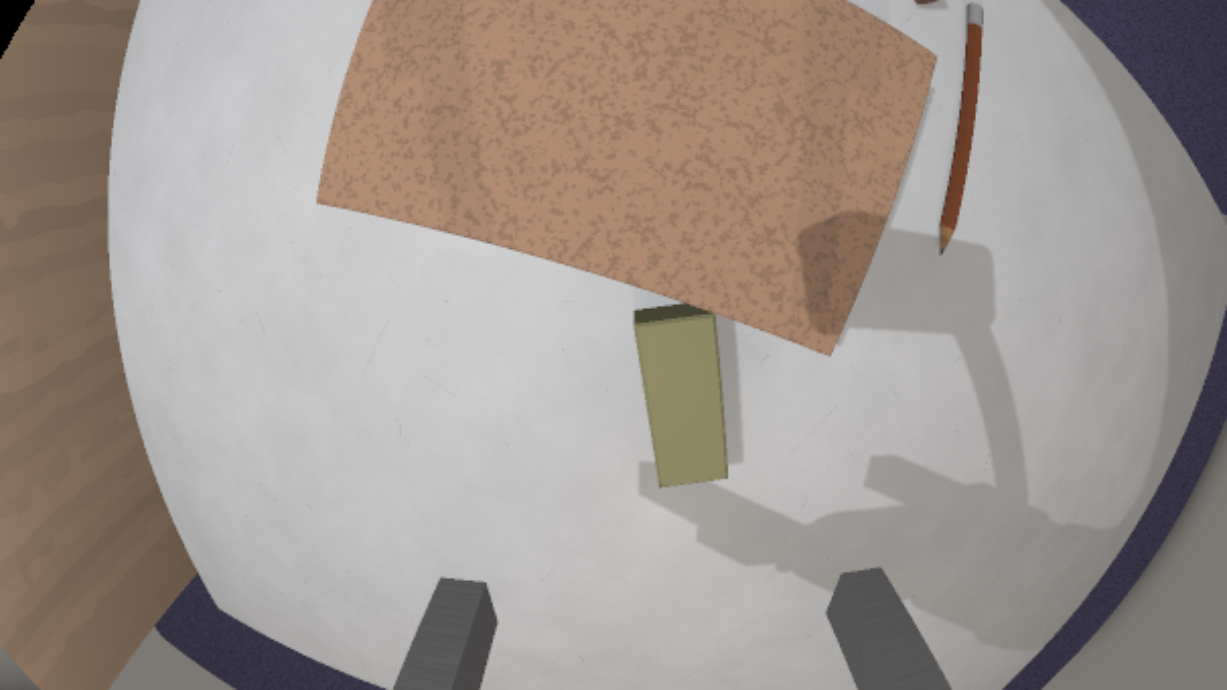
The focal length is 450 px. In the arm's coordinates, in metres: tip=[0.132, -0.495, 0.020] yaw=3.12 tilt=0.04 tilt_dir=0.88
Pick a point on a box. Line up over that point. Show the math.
Box: pixel (629, 112)
Spot straight below the gripper: (657, 440)
Error right in the image ≈ -0.012 m
Error up in the image ≈ 0.129 m
Image right, in the arm's axes = (cos(yaw), sin(yaw)) = (cos(3.12), sin(3.12)) = (-1.000, 0.022)
Image up, in the arm's axes = (-sin(yaw), cos(yaw)) = (-0.022, -1.000)
Move = error right × image right + error up × image up = -0.012 × (-1.000, 0.022) + 0.129 × (-0.022, -1.000) = (0.009, -0.129) m
New position = tip + move = (0.132, -0.495) + (0.009, -0.129) = (0.141, -0.624) m
Distance to move = √(0.009² + (-0.129)²) = 0.129 m
Lined up already (within 0.02 m)? 0.129 ≥ 0.02, so no
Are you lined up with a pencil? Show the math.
Pencil: pixel (964, 126)
Spot straight below the gripper: (657, 440)
Error right in the image ≈ 0.147 m
Error up in the image ≈ 0.154 m
Image right, in the arm's axes = (cos(yaw), sin(yaw)) = (cos(3.12), sin(3.12)) = (-1.000, 0.022)
Image up, in the arm's axes = (-sin(yaw), cos(yaw)) = (-0.022, -1.000)
Move = error right × image right + error up × image up = 0.147 × (-1.000, 0.022) + 0.154 × (-0.022, -1.000) = (-0.150, -0.151) m
New position = tip + move = (0.132, -0.495) + (-0.150, -0.151) = (-0.018, -0.646) m
Distance to move = √((-0.150)² + (-0.151)²) = 0.213 m
Lined up (within 0.02 m)? 0.213 ≥ 0.02, so no
